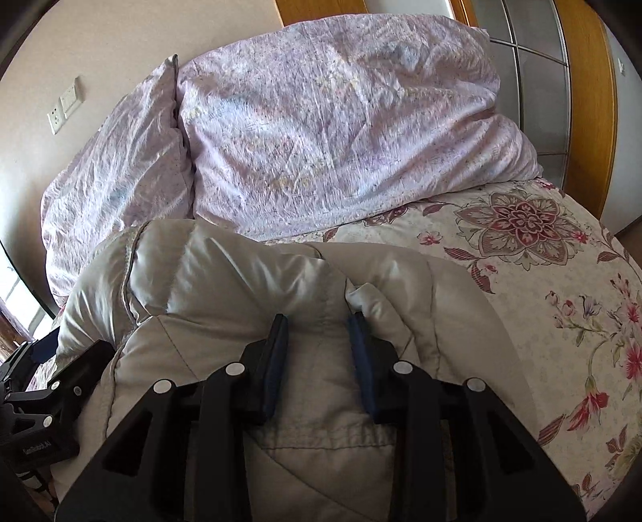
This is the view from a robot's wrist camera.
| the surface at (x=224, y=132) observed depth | 29.9 centimetres. |
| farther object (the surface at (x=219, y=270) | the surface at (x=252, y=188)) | The surface at (x=252, y=188). |
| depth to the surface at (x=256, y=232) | 34.1 centimetres. |
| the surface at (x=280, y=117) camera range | 26.8 centimetres. |
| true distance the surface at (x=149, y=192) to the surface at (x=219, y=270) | 31.7 centimetres. |
